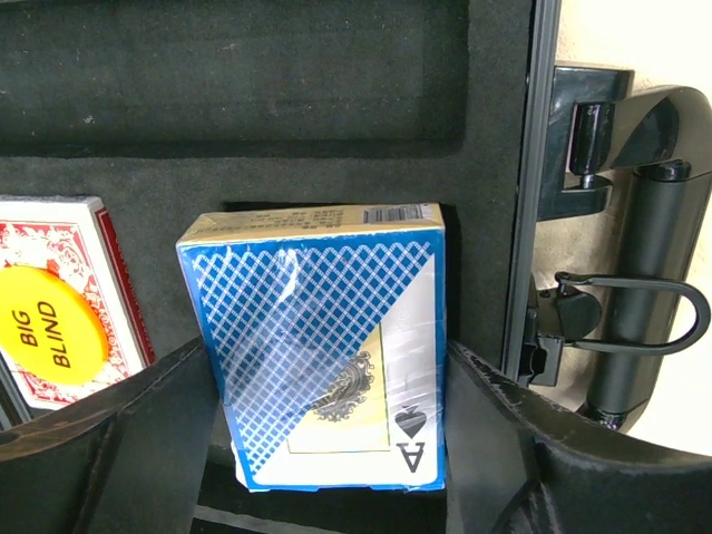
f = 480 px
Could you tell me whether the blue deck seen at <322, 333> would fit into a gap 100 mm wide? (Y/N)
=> Y
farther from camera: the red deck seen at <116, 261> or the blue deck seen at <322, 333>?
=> the red deck
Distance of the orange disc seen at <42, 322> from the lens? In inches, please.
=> around 6.5 in
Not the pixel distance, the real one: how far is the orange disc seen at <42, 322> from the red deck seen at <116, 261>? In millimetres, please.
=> around 41 mm
